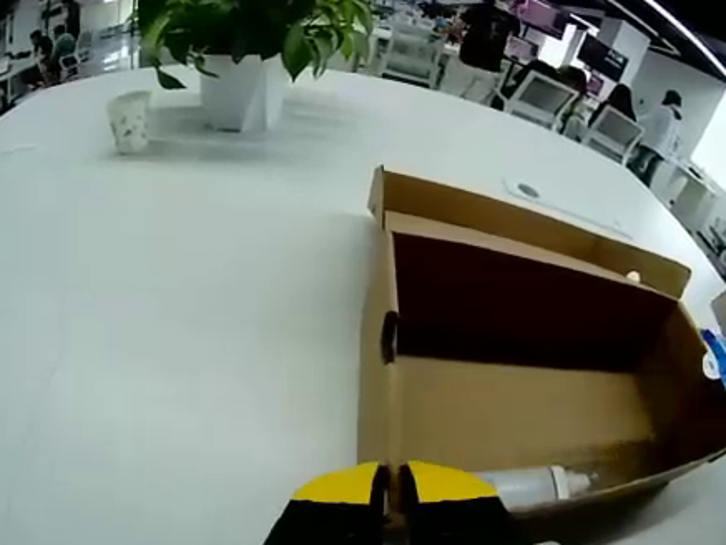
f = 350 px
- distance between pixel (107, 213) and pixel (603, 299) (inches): 19.8
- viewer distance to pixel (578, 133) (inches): 104.5
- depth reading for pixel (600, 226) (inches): 19.9
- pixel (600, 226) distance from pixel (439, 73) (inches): 98.5
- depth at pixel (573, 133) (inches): 107.9
